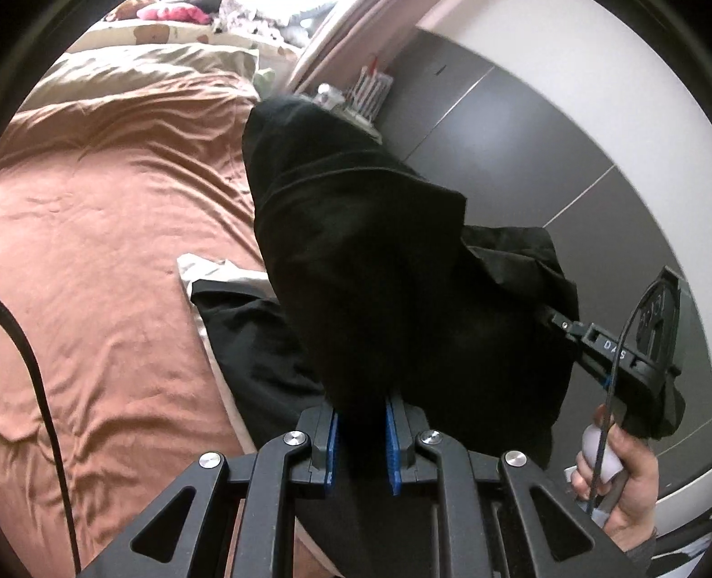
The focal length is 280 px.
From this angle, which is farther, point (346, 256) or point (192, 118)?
point (192, 118)

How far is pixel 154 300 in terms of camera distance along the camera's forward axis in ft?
0.920

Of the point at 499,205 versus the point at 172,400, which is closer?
the point at 172,400

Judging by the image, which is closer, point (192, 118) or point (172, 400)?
point (172, 400)

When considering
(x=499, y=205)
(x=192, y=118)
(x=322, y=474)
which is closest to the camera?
(x=322, y=474)

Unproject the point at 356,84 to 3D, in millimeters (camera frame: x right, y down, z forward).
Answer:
(-3, -1069, 1165)

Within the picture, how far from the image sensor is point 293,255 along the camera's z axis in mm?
104

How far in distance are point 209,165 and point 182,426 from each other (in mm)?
464

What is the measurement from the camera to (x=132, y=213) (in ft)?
1.050

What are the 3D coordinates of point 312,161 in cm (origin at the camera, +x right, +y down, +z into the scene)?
(-1.9, -5.7, 11.5)

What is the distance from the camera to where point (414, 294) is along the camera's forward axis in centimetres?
10.8

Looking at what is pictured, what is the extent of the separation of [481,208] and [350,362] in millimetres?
1150

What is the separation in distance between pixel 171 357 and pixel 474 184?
118.8 centimetres

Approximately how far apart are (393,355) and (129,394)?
0.938 feet

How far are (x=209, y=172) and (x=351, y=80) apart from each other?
1.141m

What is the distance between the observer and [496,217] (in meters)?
1.017

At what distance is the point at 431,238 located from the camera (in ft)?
0.352

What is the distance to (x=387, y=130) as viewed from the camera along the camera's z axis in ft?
4.266

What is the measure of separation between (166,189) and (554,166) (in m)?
1.209

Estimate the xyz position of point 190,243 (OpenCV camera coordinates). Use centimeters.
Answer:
(-24.2, -7.1, 35.5)

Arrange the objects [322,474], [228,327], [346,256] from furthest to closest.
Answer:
[228,327] > [346,256] > [322,474]

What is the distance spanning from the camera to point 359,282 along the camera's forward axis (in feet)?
0.321

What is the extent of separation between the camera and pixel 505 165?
947mm
